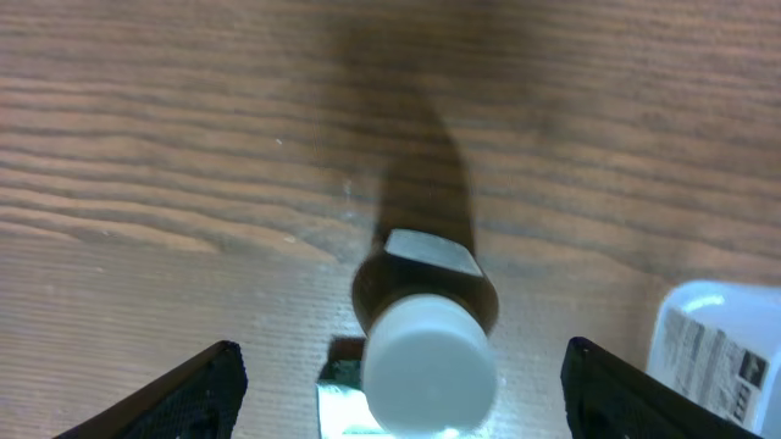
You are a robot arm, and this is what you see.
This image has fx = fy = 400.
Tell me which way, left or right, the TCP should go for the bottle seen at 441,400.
Right
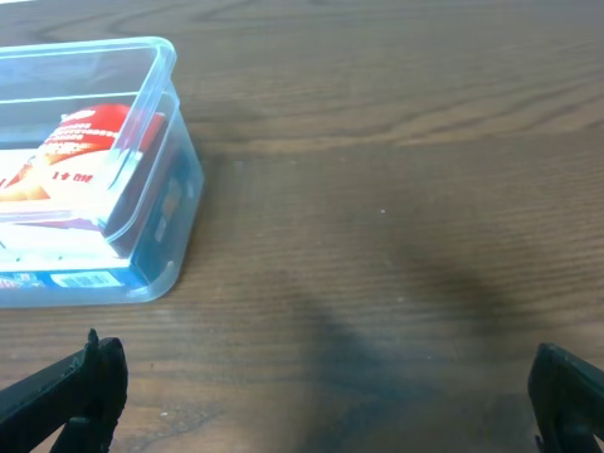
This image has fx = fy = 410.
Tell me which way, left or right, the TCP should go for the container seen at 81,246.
Left
